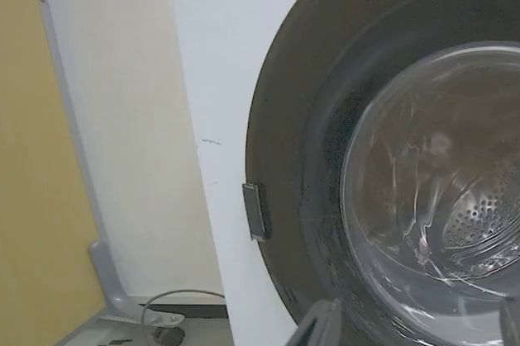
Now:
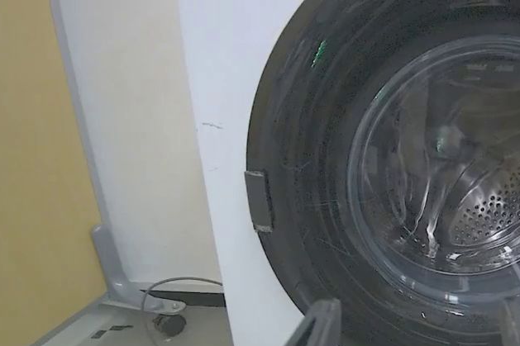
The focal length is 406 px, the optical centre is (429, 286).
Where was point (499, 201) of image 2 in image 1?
[490, 206]
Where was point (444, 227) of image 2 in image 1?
[437, 232]
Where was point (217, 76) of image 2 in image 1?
[213, 94]
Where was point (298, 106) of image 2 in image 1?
[293, 120]
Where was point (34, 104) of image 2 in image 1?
[29, 123]
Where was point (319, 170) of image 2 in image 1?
[314, 181]
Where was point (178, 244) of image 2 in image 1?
[175, 256]
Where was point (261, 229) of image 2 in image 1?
[258, 240]
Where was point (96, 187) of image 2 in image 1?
[92, 202]
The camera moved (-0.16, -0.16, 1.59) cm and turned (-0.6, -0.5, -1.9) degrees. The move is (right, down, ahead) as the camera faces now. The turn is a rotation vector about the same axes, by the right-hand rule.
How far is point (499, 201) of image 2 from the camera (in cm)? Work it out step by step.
Same point in image 1: (490, 206)
Lens distortion: small
Without the rotation = (490, 206) rotated by (0.6, 0.5, 1.9) degrees = (496, 204)
Shift in x = 496 - 499 = -3 px, too small to triangulate
Estimated depth ≈ 50.1 cm
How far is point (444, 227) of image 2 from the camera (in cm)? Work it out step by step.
Same point in image 1: (437, 232)
Lens distortion: small
Without the rotation = (437, 232) rotated by (0.6, 0.5, 1.9) degrees = (442, 228)
Shift in x = 442 - 444 = -2 px, too small to triangulate
Estimated depth ≈ 51.8 cm
